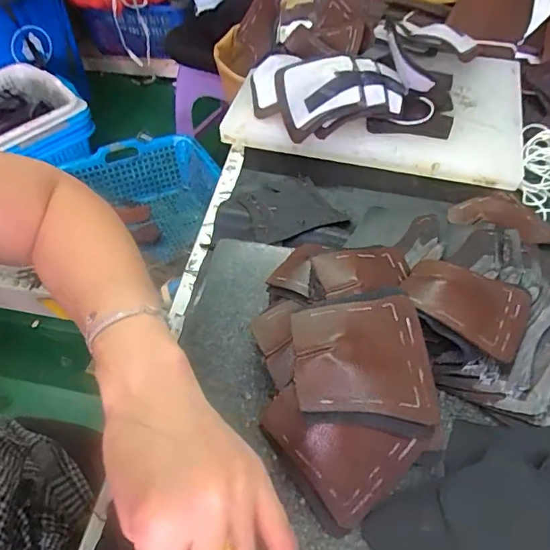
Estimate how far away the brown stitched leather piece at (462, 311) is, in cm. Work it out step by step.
Edge pixels: (416, 265), (524, 335)
True size ≈ 8.9 cm
Size in pixels = √((524 − 416)² + (335 − 265)²) = 129 px
Focal length ≈ 480 px
Depth = focal length × true size ÷ size in pixels = 480 × 8.9 ÷ 129 = 33.1 cm
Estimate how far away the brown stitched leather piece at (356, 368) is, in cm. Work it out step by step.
Edge pixels: (293, 363), (430, 363)
True size ≈ 8.1 cm
Size in pixels = 430 − 293 = 137 px
Depth = focal length × true size ÷ size in pixels = 480 × 8.1 ÷ 137 = 28.4 cm
